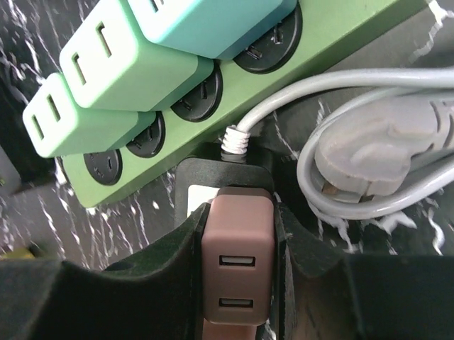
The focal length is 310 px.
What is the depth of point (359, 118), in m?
0.122
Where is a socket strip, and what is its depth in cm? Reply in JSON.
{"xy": [338, 31], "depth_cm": 12.0}
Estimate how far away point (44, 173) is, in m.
0.278
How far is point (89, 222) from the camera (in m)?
0.278
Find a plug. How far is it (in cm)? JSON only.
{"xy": [129, 74], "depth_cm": 11.3}
